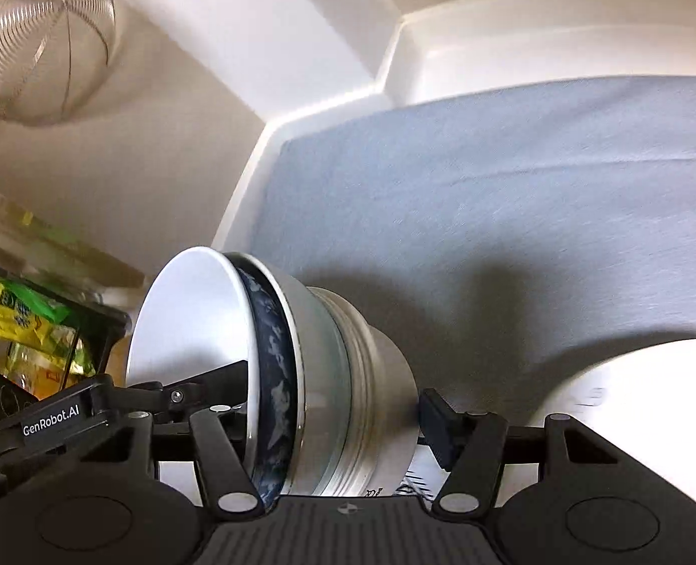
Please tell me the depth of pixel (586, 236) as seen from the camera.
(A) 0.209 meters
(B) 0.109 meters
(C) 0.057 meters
(A) 0.209 meters
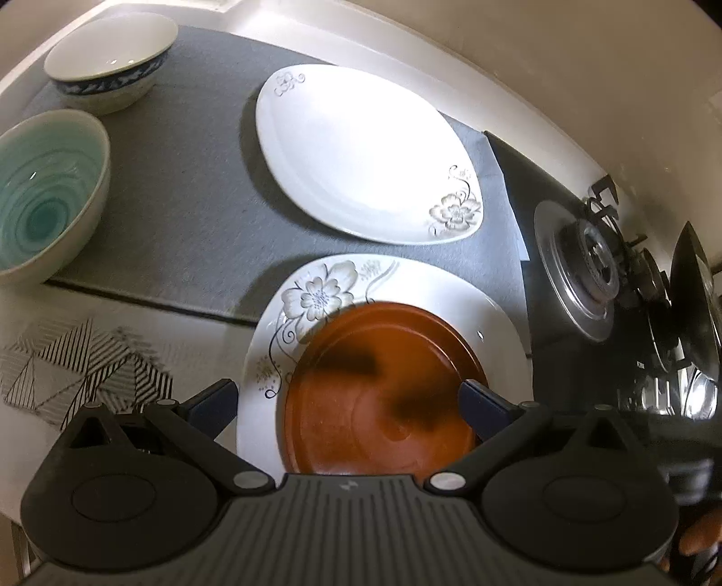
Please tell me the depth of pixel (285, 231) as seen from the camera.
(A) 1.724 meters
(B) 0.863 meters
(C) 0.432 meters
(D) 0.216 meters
(D) 0.216 meters
